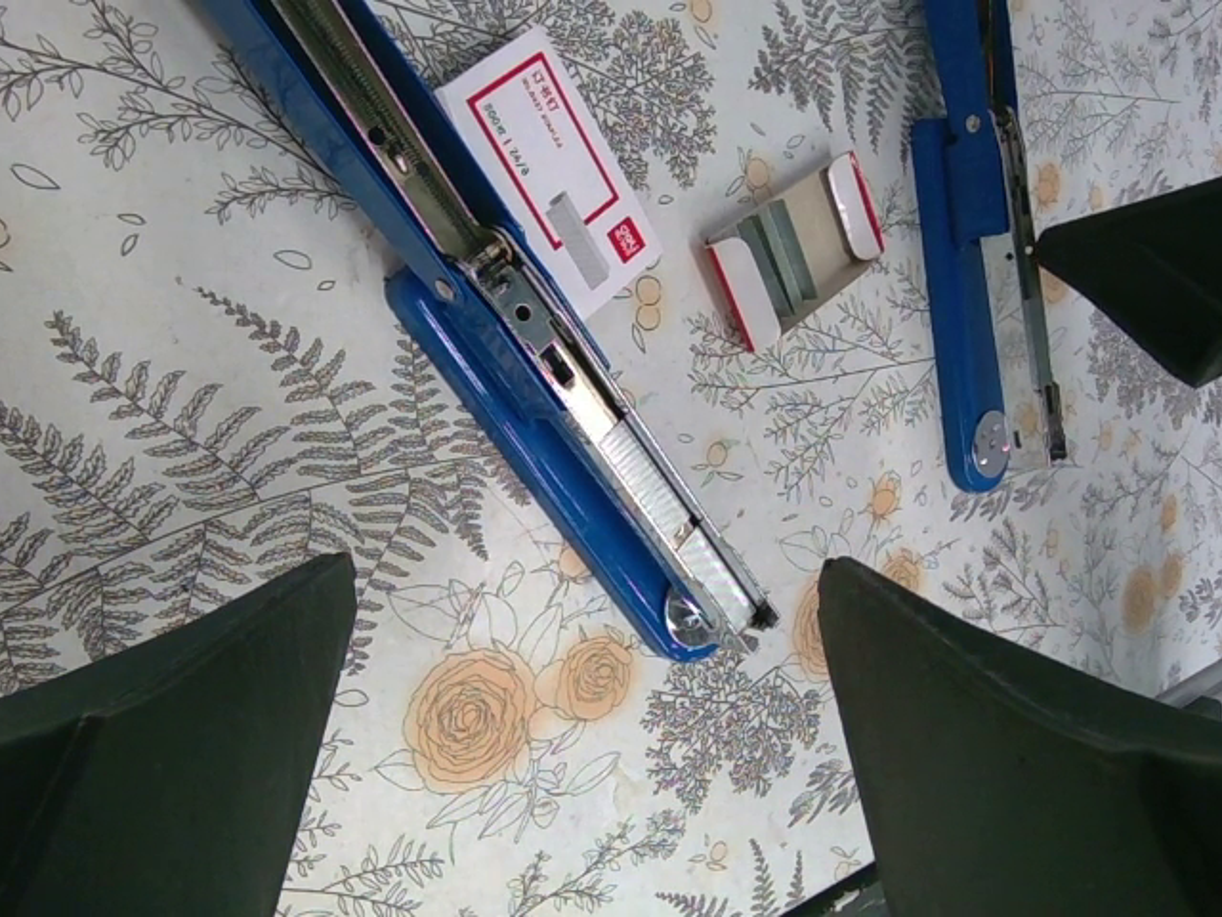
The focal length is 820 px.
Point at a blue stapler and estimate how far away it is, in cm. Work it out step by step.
Position in the image: (480, 306)
Opposite edges: (429, 353), (545, 276)
Apparent size = √((545 − 429)² + (353 − 276)²) = 139 px
True size ≈ 3.5 cm
Depth = focal length × true size / apparent size = 820 × 3.5 / 139 = 20.6 cm
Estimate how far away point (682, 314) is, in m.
0.26
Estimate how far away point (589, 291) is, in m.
0.22
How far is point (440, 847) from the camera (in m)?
0.23
